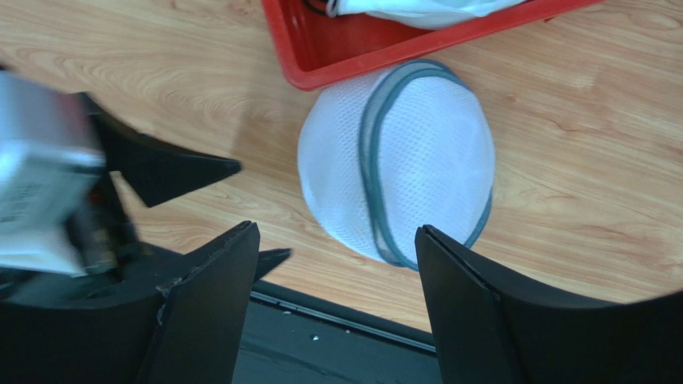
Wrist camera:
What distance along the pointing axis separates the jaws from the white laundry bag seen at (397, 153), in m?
Roughly 0.087 meters.
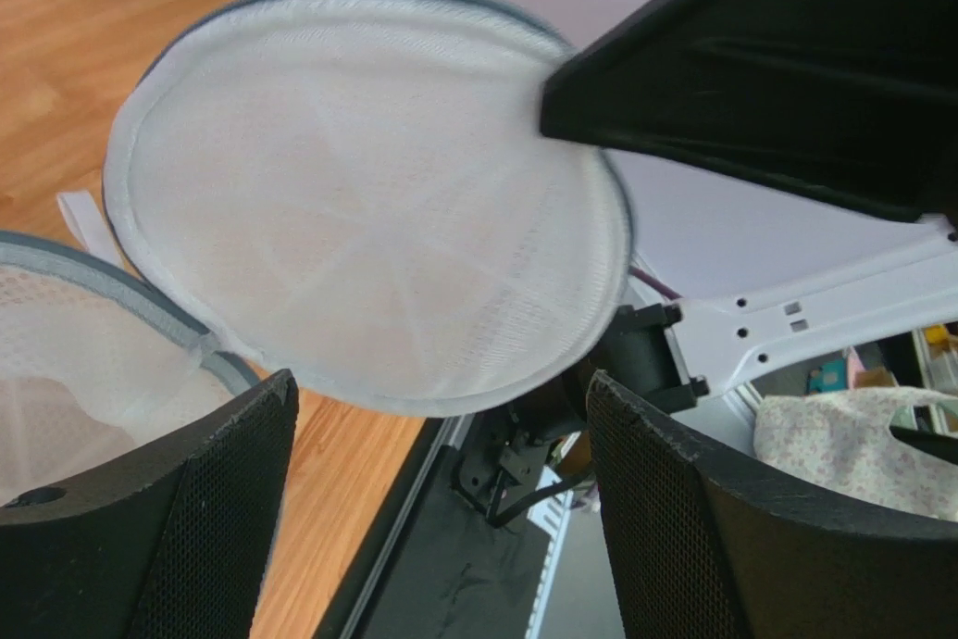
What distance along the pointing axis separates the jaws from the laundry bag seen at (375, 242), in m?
Roughly 0.046 meters.
